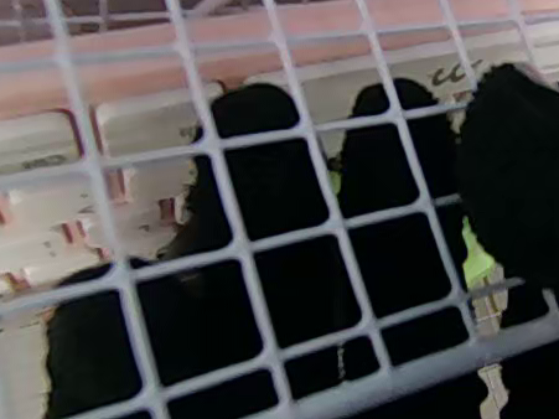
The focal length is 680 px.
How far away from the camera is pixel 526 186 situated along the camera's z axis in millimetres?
66

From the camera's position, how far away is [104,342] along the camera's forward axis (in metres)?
0.081

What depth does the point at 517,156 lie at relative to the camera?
0.225 feet

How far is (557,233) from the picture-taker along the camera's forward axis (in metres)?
0.060

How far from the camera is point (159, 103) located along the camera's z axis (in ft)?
0.382

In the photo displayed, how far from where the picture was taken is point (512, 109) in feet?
0.241
